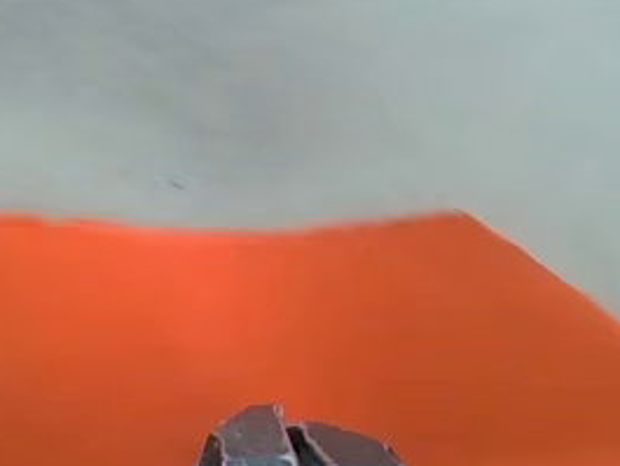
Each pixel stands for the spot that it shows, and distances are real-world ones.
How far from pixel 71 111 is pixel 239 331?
0.055 meters

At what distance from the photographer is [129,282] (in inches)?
4.75

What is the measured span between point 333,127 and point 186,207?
30 millimetres

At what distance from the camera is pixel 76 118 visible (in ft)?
0.486

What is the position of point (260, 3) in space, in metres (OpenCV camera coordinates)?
(-0.009, -0.042, 0.173)

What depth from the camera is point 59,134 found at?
5.72 inches

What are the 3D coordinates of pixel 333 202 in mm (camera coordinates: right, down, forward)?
(3, -4, 143)

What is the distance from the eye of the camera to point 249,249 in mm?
129

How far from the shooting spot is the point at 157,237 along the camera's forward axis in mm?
132

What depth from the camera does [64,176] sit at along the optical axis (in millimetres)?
140

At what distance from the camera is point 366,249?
0.131m

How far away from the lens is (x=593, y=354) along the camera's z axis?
118mm

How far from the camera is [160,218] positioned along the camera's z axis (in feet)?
0.450

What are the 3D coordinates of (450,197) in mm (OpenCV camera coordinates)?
(22, -5, 145)

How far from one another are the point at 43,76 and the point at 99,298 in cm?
5.3

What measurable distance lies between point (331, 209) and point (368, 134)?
0.058 feet
